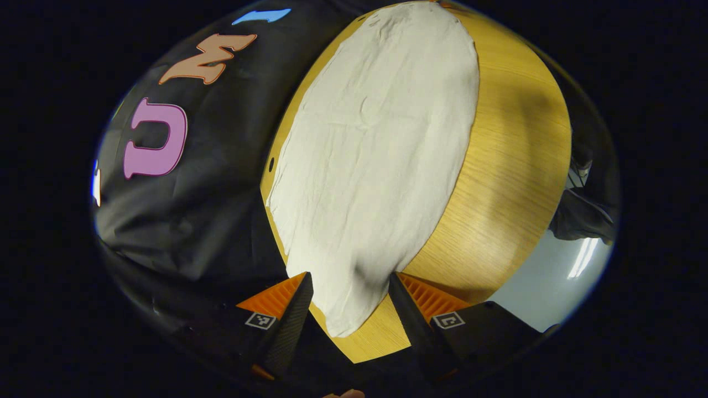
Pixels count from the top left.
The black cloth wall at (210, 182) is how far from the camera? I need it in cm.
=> It's roughly 48.4 cm from the lens.
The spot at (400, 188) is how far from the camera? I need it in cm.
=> It's roughly 13.8 cm from the lens.
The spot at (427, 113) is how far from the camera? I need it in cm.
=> It's roughly 12.0 cm from the lens.
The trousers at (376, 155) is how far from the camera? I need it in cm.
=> It's roughly 16.2 cm from the lens.
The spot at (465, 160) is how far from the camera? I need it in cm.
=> It's roughly 10.3 cm from the lens.
